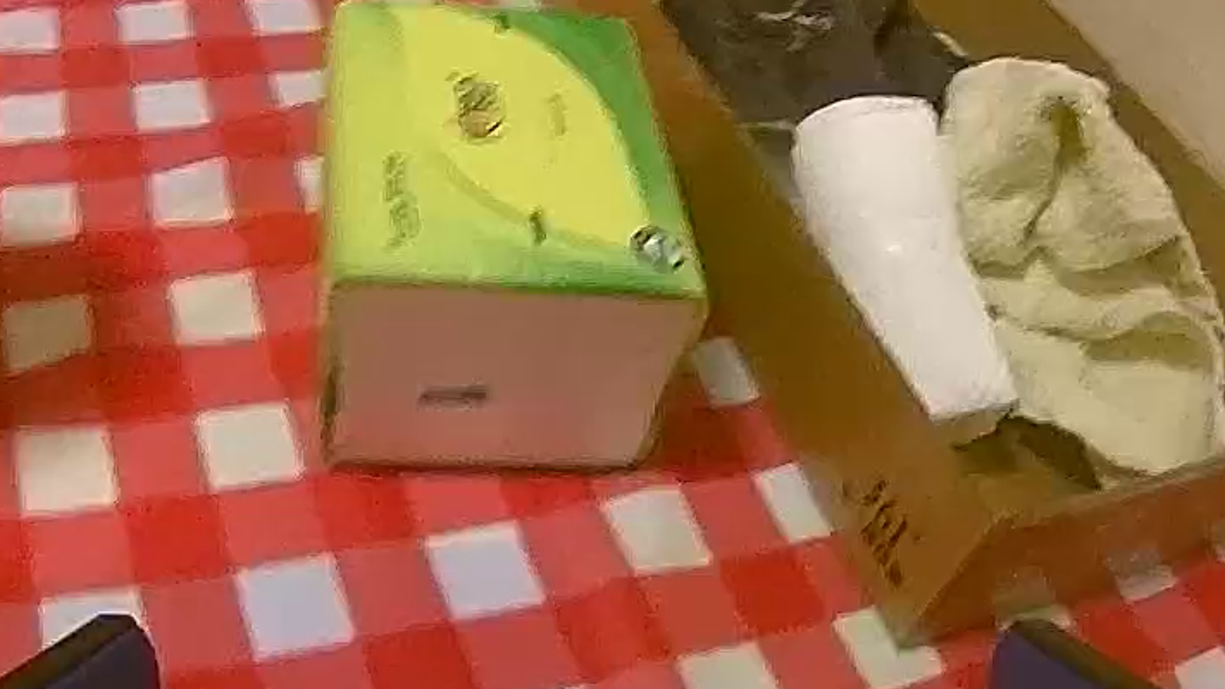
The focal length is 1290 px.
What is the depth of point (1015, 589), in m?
0.37
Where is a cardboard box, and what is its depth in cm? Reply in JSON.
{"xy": [1112, 529], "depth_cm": 36.1}
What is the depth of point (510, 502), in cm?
37.7
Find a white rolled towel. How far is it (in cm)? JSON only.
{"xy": [900, 248], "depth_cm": 41.4}
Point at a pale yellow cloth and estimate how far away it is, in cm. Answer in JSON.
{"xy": [1086, 262], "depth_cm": 42.3}
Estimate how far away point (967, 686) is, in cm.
36.5
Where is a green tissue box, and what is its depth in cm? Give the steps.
Position in the image: (500, 219)
Edges: (323, 226), (693, 226)
Size in the image = 693 - 323 = 370 px
Physical size ≈ 10.1 cm
Depth = focal length · physical size / size in the image = 1290 · 10.1 / 370 = 35.2 cm
